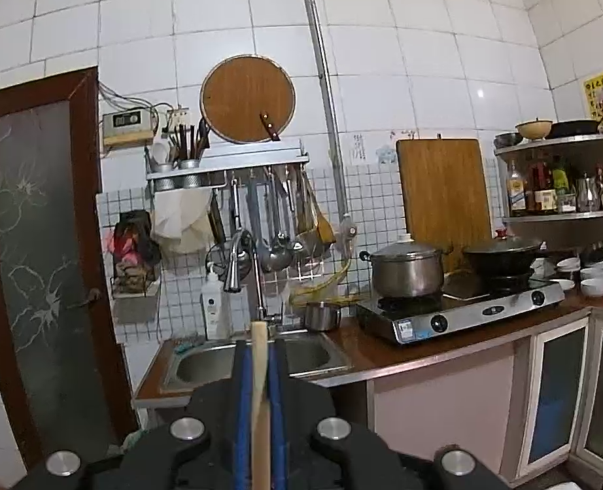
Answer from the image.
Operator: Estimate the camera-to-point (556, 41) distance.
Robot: 1.7 metres
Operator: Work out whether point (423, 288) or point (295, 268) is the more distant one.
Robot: Point (295, 268)
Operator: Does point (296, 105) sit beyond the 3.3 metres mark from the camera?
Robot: No
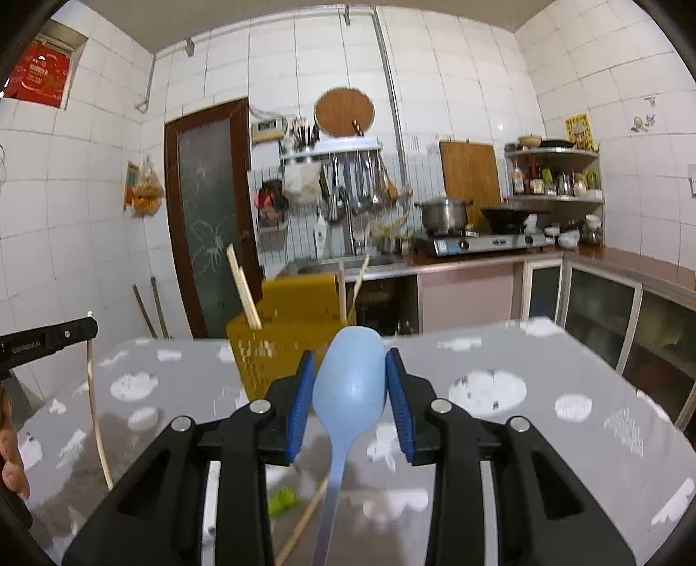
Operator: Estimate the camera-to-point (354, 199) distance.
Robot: 1.5 metres
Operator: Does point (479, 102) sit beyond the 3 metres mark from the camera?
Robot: No
